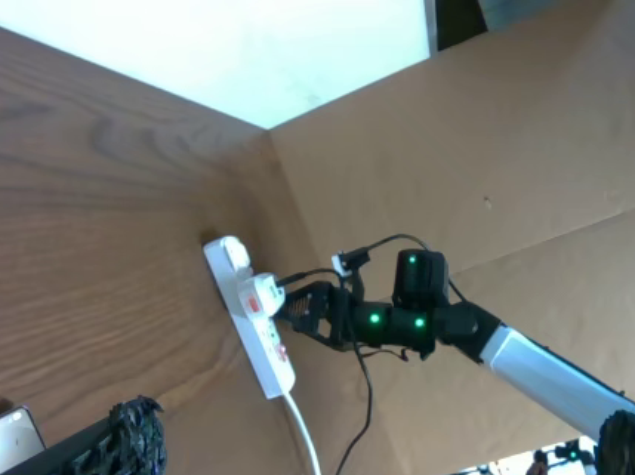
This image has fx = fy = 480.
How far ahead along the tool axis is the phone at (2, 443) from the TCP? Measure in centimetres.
12.5
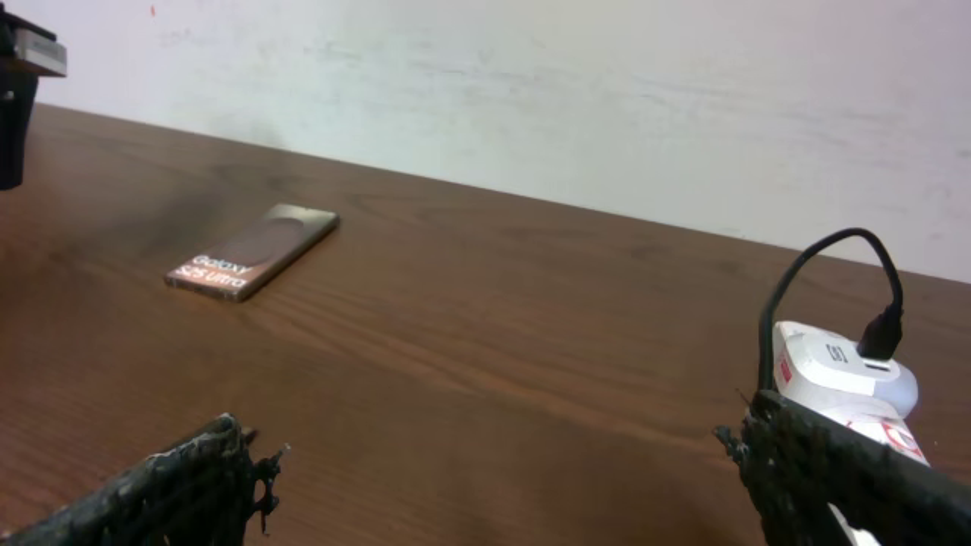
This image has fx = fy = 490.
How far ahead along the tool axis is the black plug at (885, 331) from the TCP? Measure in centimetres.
18.0
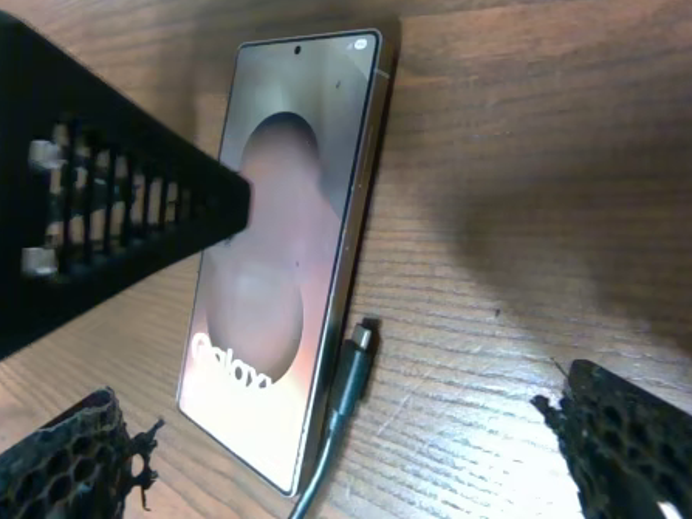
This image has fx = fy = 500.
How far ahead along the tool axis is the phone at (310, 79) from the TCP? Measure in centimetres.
12.0
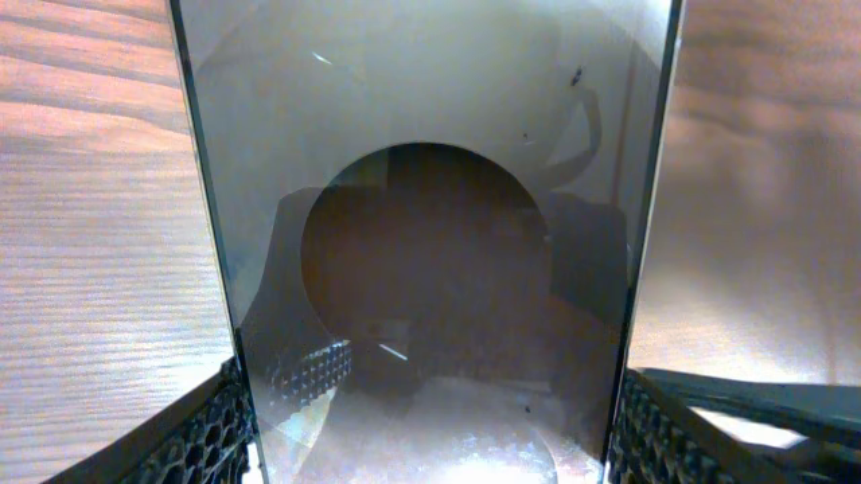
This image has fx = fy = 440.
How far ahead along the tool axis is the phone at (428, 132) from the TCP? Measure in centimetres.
0.9
